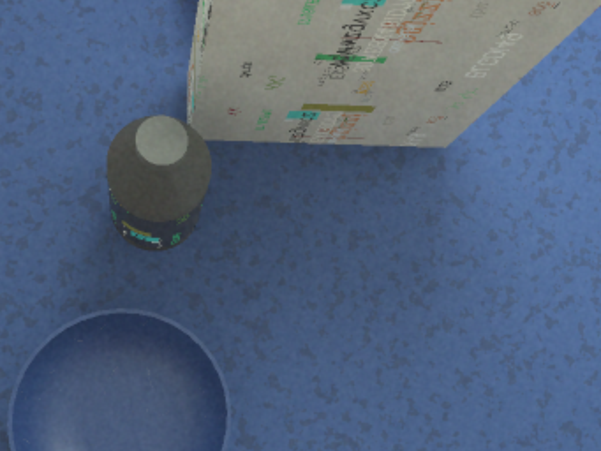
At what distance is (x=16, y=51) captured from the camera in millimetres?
705

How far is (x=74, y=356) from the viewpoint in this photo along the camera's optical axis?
65.0 centimetres

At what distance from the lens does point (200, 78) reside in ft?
1.95

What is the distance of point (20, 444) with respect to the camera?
24.16 inches

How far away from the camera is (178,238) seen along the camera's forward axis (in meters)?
0.67

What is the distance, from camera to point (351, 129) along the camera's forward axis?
700mm

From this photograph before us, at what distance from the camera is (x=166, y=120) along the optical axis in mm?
541

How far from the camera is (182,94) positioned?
2.367ft

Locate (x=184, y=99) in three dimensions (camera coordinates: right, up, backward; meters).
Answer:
(-0.090, 0.098, -0.721)

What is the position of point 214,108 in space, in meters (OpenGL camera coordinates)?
(-0.060, 0.082, -0.647)
